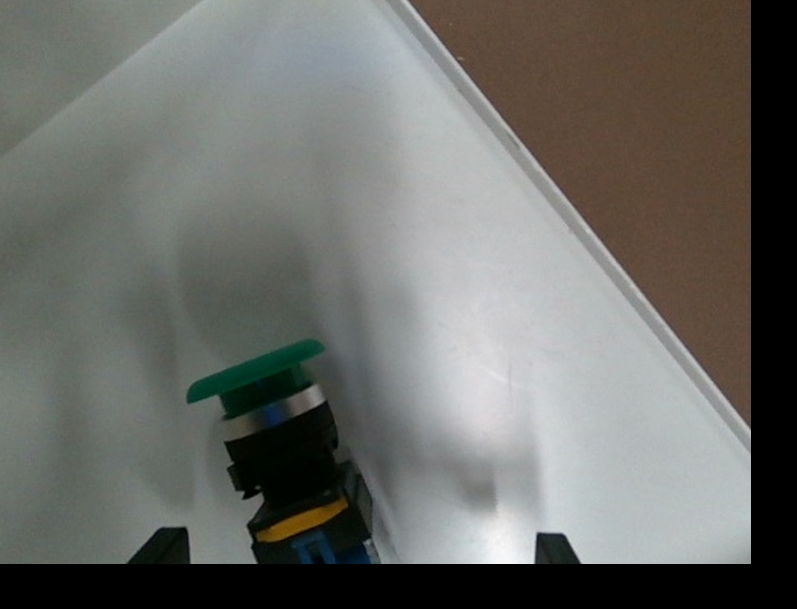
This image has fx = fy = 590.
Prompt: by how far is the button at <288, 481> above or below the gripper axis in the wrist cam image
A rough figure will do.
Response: 23 mm up

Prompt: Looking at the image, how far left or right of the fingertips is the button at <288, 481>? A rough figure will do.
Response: 20 mm to the left

